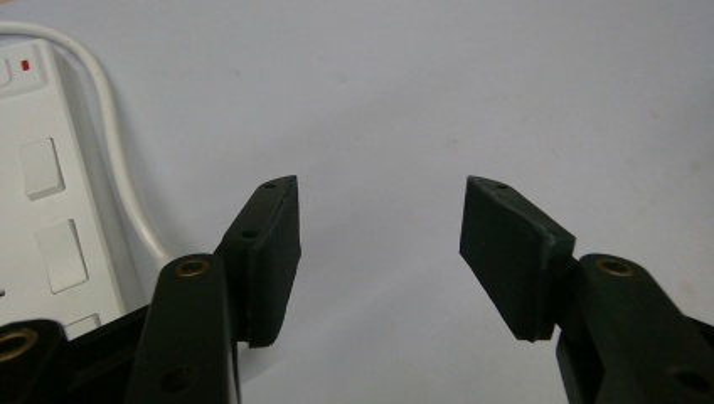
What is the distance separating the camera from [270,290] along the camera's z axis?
0.255 feet

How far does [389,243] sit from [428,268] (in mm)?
24

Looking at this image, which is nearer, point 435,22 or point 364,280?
point 364,280

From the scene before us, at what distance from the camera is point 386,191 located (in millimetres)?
206

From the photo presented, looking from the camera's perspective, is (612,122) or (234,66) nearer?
(234,66)

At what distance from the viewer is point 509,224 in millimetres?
86

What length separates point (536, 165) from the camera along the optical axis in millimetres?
225

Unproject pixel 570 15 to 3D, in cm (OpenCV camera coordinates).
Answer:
(16.3, -14.3, 27.8)

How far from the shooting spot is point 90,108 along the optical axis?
202 millimetres

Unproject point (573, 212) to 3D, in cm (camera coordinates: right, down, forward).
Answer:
(12.9, 0.6, 21.7)

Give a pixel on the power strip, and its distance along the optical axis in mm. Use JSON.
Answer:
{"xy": [42, 202], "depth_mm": 160}

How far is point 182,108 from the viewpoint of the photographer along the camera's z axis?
0.691 feet

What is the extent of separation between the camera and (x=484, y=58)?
9.91 inches

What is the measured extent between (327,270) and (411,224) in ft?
0.171

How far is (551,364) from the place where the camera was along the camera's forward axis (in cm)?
18.3

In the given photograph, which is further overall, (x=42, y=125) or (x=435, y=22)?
(x=435, y=22)

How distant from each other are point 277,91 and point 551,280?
0.191 m

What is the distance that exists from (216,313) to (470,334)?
15.5 centimetres
